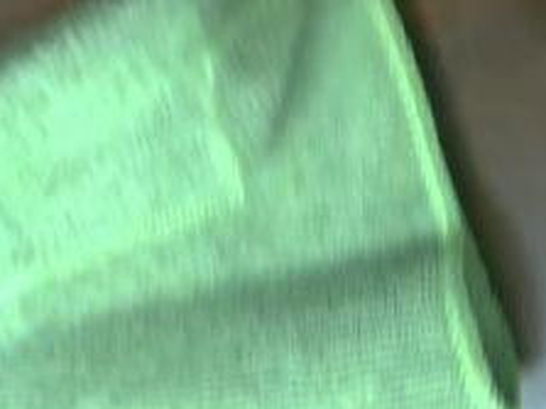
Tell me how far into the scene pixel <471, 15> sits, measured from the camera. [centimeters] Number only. 16.1
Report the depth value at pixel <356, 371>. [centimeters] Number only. 17.7
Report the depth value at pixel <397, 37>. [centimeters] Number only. 16.6
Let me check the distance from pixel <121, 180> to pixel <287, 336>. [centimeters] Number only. 5.5
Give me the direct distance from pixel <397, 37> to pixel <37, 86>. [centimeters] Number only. 8.6
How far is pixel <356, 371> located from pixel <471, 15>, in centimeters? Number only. 7.8
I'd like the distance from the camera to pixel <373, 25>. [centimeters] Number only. 16.7
